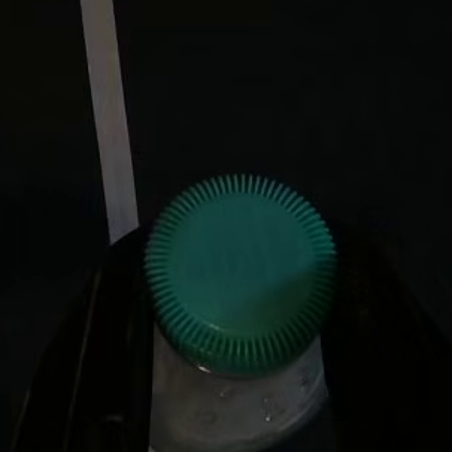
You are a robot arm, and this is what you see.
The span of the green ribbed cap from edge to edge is 26 mm.
